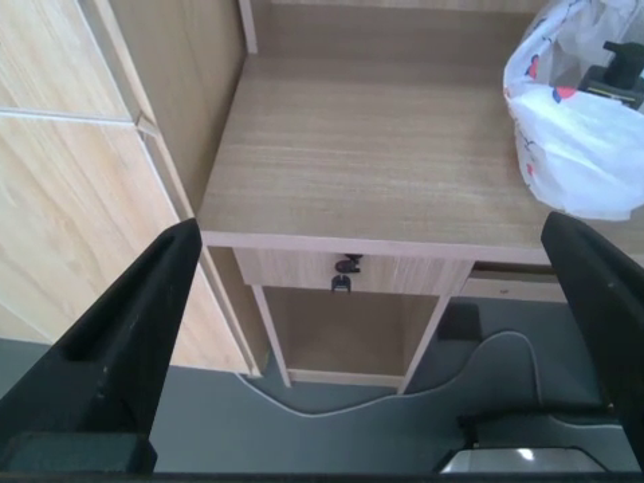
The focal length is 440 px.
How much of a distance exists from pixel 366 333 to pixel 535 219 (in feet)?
2.052

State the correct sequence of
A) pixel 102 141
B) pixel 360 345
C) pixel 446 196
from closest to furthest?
1. pixel 102 141
2. pixel 446 196
3. pixel 360 345

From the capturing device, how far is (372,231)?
19.07 inches

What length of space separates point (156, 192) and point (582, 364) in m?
1.117

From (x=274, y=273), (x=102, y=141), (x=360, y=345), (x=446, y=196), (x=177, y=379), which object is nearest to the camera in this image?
(x=102, y=141)

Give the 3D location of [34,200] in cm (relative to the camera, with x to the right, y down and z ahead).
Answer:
(-35.5, -5.0, 55.4)

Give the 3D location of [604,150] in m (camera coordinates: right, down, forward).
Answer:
(0.275, -0.088, 0.435)

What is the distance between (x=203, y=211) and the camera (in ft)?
1.651

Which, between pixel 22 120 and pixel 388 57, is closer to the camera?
pixel 22 120

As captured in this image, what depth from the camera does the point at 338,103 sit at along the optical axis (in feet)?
1.986

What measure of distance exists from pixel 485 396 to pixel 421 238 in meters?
0.766

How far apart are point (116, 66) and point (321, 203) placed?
23.8 centimetres

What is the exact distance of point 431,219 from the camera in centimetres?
49.4

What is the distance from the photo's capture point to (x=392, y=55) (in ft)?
2.198

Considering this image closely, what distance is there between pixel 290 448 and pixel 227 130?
2.501ft

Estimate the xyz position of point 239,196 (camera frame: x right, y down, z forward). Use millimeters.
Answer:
(-95, -50, 513)

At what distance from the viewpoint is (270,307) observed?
732 millimetres

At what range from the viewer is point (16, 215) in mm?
588

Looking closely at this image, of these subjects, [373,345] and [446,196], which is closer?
[446,196]

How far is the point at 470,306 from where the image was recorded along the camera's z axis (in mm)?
1235

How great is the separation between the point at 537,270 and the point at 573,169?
16.0 cm

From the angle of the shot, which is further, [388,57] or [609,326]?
[388,57]

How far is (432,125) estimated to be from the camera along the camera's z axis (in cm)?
58.3
